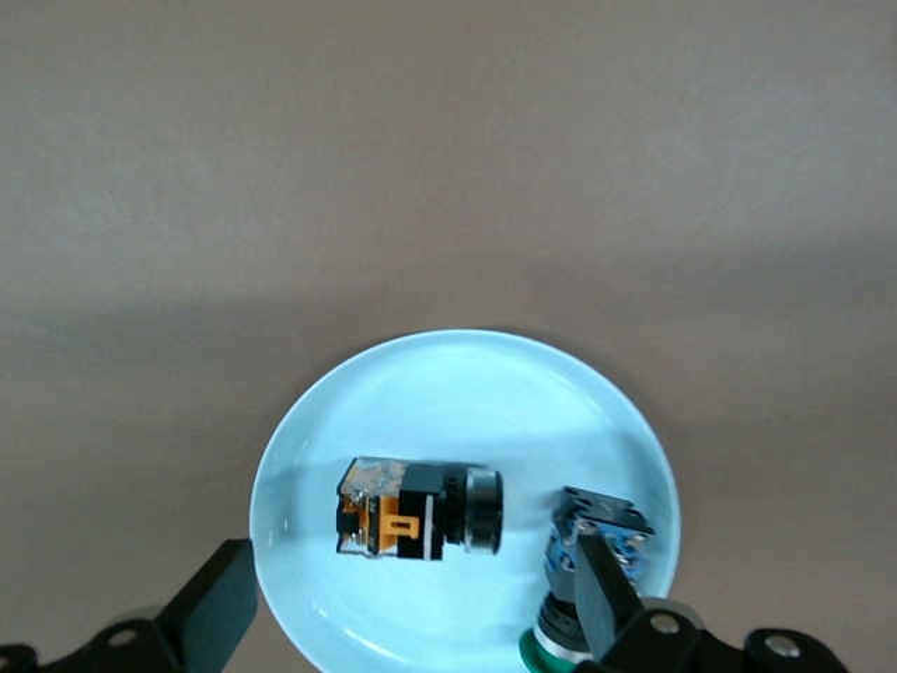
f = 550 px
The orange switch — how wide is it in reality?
I'd say 40 millimeters.
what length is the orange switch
My estimate is 65 millimeters.
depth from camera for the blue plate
Its depth is about 238 millimeters.
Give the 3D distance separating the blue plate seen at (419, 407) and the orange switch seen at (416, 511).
47 millimeters
